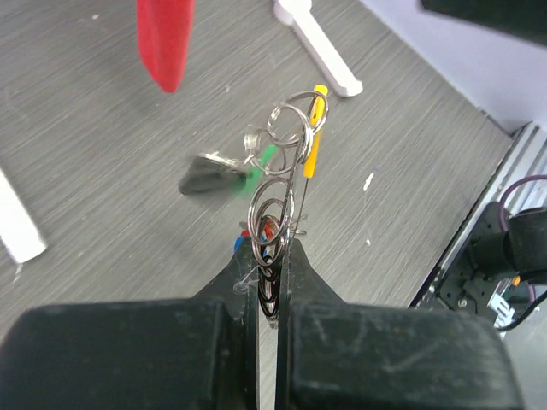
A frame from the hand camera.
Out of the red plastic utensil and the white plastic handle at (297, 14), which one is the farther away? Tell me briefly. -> The white plastic handle is the more distant one.
